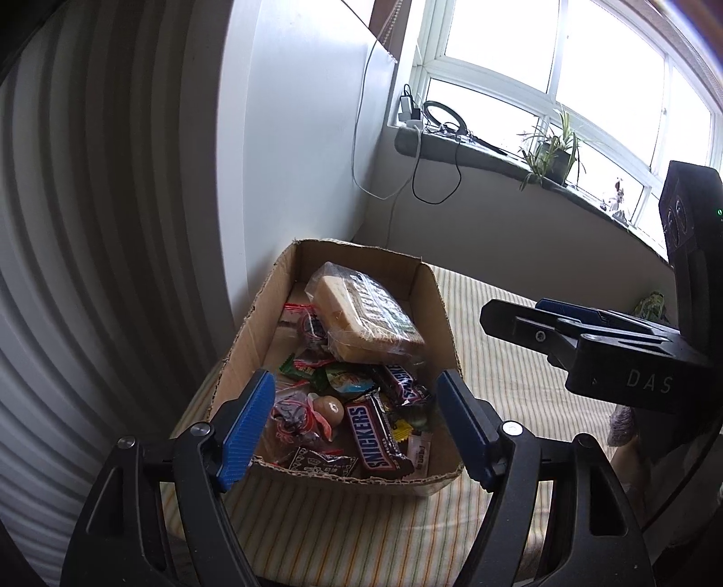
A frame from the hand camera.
Q: Distance of the spot at pixel [467, 299] from the lens?
A: about 396mm
Q: Distance of the spot at pixel [453, 101] from the lens?
A: about 1119mm
Q: Distance of the spot at pixel [401, 376] from the lens?
A: about 237mm
Q: Distance of the spot at pixel [537, 198] from the lens?
A: about 640mm
Q: Distance of the spot at pixel [238, 416] from the lens?
A: about 80mm
Q: Distance of the spot at pixel [446, 432] from the lens?
A: about 189mm
Q: Camera-to-spot at pixel [447, 77] range?
A: about 1022mm
